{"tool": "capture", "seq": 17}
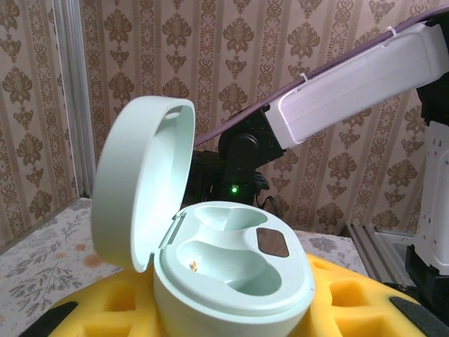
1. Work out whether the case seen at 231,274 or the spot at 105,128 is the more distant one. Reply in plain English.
Between the case seen at 231,274 and the spot at 105,128, the more distant from the lens is the spot at 105,128.
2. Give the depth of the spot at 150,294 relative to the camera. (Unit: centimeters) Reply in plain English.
The camera is separated from the spot at 150,294 by 6.6 cm.
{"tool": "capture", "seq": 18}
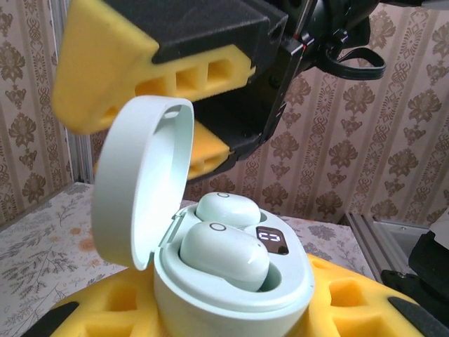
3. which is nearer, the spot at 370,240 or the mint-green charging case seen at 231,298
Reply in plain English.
When the spot at 370,240 and the mint-green charging case seen at 231,298 are compared by distance to the camera, the closer is the mint-green charging case seen at 231,298.
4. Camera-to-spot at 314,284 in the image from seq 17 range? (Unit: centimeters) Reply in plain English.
Relative to the camera, the spot at 314,284 in the image from seq 17 sits at a depth of 6.6 cm.
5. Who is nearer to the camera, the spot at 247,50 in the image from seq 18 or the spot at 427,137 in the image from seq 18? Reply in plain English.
Weighing the spot at 247,50 in the image from seq 18 against the spot at 427,137 in the image from seq 18 for camera distance, the nearer is the spot at 247,50 in the image from seq 18.
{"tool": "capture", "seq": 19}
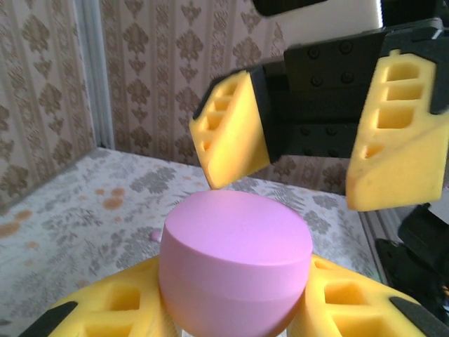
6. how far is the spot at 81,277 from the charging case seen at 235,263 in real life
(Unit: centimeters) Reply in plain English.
In the real scene, the charging case seen at 235,263 and the spot at 81,277 are separated by 45.2 cm, point to point.
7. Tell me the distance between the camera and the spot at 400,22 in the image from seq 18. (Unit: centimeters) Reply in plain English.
Relative to the camera, the spot at 400,22 in the image from seq 18 sits at a depth of 54.4 cm.
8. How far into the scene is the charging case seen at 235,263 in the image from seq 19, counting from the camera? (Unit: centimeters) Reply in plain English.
Relative to the camera, the charging case seen at 235,263 in the image from seq 19 sits at a depth of 5.4 cm.
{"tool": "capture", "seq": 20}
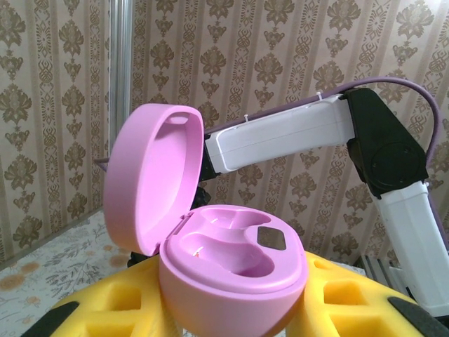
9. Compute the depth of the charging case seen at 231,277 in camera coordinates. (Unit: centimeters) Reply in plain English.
The charging case seen at 231,277 is at a depth of 5.9 cm.
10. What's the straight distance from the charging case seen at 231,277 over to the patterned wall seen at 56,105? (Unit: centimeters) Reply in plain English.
As the crow flies, the charging case seen at 231,277 to the patterned wall seen at 56,105 is 67.4 cm.
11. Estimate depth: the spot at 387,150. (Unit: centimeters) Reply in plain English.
The spot at 387,150 sits 30.8 cm from the camera.
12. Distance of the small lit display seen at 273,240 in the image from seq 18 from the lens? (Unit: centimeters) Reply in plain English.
The camera sees the small lit display seen at 273,240 in the image from seq 18 at a depth of 7.4 cm.
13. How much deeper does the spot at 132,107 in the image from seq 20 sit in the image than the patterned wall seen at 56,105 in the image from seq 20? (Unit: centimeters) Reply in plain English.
The depth gap between the patterned wall seen at 56,105 in the image from seq 20 and the farther spot at 132,107 in the image from seq 20 is 18.4 cm.
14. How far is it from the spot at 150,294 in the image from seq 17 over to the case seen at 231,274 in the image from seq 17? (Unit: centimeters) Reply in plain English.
The spot at 150,294 in the image from seq 17 and the case seen at 231,274 in the image from seq 17 sit about 2.1 cm from each other.
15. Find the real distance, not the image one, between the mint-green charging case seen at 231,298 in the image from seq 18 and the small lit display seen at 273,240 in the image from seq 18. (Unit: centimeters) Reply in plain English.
The actual distance between the mint-green charging case seen at 231,298 in the image from seq 18 and the small lit display seen at 273,240 in the image from seq 18 is close to 2.6 cm.
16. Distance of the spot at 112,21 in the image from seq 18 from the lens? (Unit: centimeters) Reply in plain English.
By my estimate, the spot at 112,21 in the image from seq 18 is 7.2 cm from the camera.
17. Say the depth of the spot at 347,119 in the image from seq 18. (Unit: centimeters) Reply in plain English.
The scene depth at the spot at 347,119 in the image from seq 18 is 62.5 cm.
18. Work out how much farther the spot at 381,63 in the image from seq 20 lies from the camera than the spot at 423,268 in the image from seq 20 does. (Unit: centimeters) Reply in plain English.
The front-to-back separation from the spot at 423,268 in the image from seq 20 back to the spot at 381,63 in the image from seq 20 is 24.5 cm.
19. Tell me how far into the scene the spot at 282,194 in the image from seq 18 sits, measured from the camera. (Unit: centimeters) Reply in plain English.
The distance from the camera to the spot at 282,194 in the image from seq 18 is 71.6 cm.
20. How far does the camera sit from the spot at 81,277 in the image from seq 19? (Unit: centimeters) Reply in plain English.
Seen from the camera, the spot at 81,277 in the image from seq 19 lies at a depth of 41.7 cm.
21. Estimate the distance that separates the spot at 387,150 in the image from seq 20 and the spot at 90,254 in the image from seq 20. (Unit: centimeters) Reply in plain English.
The real-world distance between the spot at 387,150 in the image from seq 20 and the spot at 90,254 in the image from seq 20 is approximately 58.1 cm.
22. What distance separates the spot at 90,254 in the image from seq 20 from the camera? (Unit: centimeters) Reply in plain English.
The spot at 90,254 in the image from seq 20 lies at roughly 57.8 cm from the camera.
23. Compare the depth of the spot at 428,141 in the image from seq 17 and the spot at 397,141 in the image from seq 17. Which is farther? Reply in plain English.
As for the spot at 428,141 in the image from seq 17 and the spot at 397,141 in the image from seq 17, the farther away is the spot at 397,141 in the image from seq 17.
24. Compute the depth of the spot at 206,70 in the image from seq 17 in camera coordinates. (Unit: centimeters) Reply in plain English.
The distance from the camera to the spot at 206,70 in the image from seq 17 is 63.5 cm.
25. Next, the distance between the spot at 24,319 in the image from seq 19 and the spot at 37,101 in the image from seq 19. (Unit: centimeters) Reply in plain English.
The segment joining the spot at 24,319 in the image from seq 19 and the spot at 37,101 in the image from seq 19 has a length of 44.1 cm.
